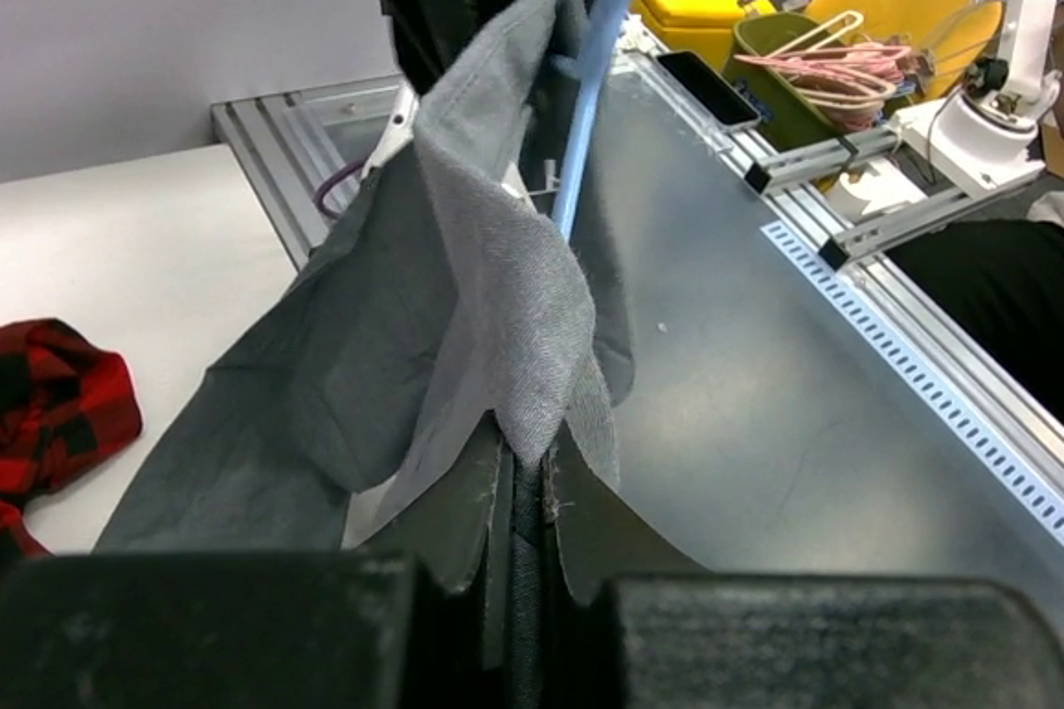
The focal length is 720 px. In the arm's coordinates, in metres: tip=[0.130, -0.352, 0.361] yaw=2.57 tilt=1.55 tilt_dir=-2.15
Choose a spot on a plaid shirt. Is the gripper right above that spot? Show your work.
Plaid shirt: pixel (24, 405)
Where the gripper would land: (523, 429)
Offset right in the picture ≈ -0.270 m
Offset up in the picture ≈ 0.171 m
Picture right, in the arm's axes = (cos(yaw), sin(yaw)) = (cos(2.57), sin(2.57)) = (-0.841, 0.541)
Picture up, in the arm's axes = (-sin(yaw), cos(yaw)) = (-0.541, -0.841)
Move = offset right * picture right + offset up * picture up = -0.270 * (-0.841, 0.541) + 0.171 * (-0.541, -0.841) = (0.135, -0.290) m
Goal = tip + move = (0.130, -0.352) + (0.135, -0.290) = (0.265, -0.642) m
Length of the move = sqrt(0.135^2 + (-0.290)^2) = 0.320 m
Lined up (within 0.02 m)? 0.320 >= 0.02, so no
